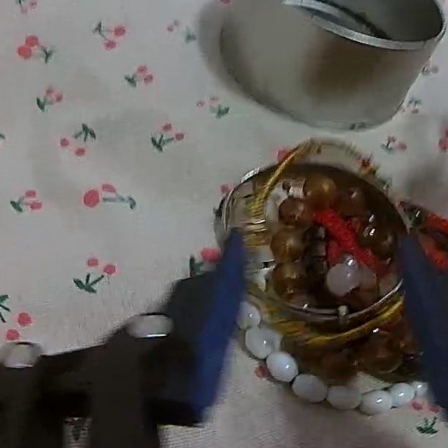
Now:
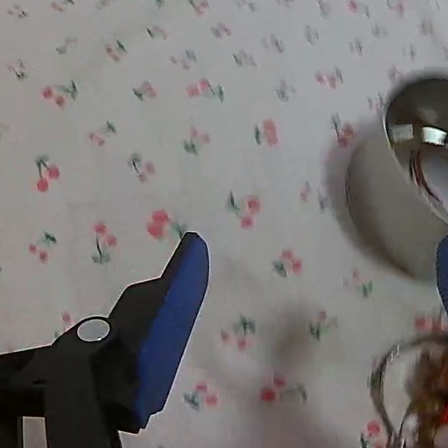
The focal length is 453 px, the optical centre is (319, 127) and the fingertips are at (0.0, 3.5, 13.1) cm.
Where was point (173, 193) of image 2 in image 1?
[48, 22]
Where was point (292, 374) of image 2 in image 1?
[123, 180]
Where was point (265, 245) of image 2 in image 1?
[122, 63]
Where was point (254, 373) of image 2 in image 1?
[83, 178]
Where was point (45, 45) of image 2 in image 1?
out of view
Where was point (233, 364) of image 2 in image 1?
[65, 170]
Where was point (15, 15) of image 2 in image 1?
out of view
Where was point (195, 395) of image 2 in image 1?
[21, 201]
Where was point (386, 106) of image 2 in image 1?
out of view
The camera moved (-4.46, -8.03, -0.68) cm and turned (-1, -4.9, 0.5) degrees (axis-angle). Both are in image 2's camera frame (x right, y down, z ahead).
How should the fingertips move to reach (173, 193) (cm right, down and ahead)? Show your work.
In image 1: (48, 22)
Lens distortion: too large to triangulate
Estimated depth ~ 19.5 cm
Right of the camera ~ -6.6 cm
Down from the camera ~ 3.0 cm
From the fingertips = (right, down, depth) - fingertips = (-6.6, 3.0, 19.5) - (0.0, 3.5, 13.1) = (-6.6, -0.5, 6.4) cm
Would the fingertips close on that exact spot? no
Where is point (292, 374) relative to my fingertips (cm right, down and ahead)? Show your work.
In image 1: (123, 180)
Lens distortion: too large to triangulate
Estimated depth ~ 16.0 cm
Right of the camera ~ -1.1 cm
Down from the camera ~ 9.8 cm
From the fingertips = (right, down, depth) - fingertips = (-1.1, 9.8, 16.0) - (0.0, 3.5, 13.1) = (-1.1, 6.3, 2.9) cm
Would the fingertips close on that exact spot? no
